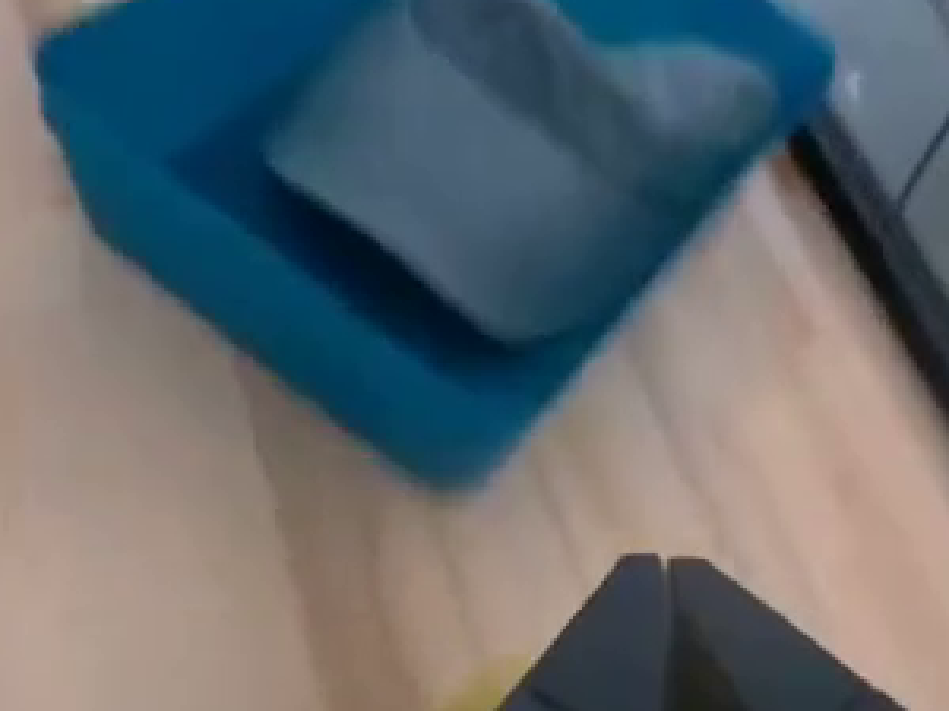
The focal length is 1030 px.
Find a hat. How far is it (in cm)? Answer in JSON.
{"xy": [523, 150], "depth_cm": 36.8}
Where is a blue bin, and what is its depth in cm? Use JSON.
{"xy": [172, 74], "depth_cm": 34.7}
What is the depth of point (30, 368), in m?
0.318
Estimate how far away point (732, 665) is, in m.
0.079
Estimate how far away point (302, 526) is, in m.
0.320
